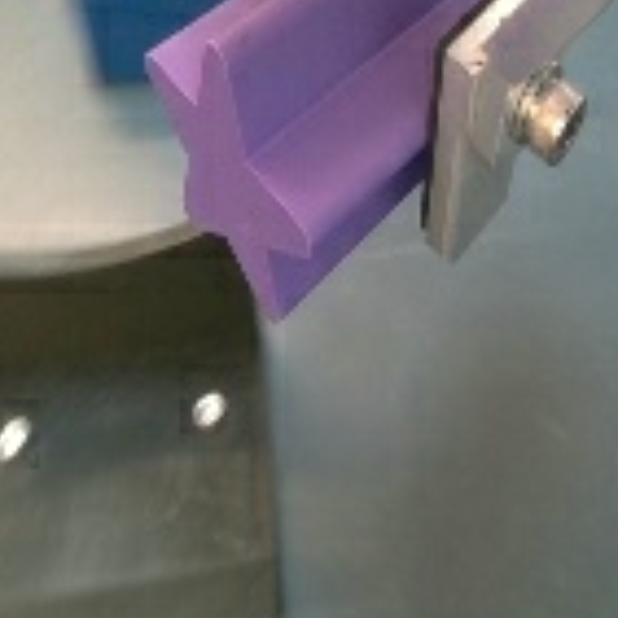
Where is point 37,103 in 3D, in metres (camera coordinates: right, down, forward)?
(-0.141, -0.081, 0.358)

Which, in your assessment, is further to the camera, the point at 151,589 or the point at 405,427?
the point at 405,427

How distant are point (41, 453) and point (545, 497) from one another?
19.6cm

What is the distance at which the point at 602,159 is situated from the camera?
0.332 metres

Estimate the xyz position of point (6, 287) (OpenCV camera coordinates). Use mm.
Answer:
(-107, -6, 248)

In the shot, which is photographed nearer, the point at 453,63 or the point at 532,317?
the point at 453,63

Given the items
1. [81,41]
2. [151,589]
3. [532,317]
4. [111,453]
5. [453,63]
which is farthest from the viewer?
[81,41]

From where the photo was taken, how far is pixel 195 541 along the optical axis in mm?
256

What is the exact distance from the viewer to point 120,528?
25.9 centimetres

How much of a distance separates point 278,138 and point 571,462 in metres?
0.194

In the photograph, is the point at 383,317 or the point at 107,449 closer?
the point at 107,449

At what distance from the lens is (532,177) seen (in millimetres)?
328

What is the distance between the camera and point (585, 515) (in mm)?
261

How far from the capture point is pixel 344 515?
10.44 inches

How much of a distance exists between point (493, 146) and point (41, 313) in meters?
0.201

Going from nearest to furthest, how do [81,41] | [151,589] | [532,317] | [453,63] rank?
[453,63] → [151,589] → [532,317] → [81,41]

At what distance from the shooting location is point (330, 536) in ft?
0.859

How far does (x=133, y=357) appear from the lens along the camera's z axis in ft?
0.940

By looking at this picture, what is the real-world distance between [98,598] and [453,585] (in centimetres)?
12.6

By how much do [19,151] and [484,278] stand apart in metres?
0.232

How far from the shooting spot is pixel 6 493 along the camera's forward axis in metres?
0.266

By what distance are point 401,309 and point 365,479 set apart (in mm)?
61

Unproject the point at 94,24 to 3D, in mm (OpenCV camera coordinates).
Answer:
(-106, -106, 337)
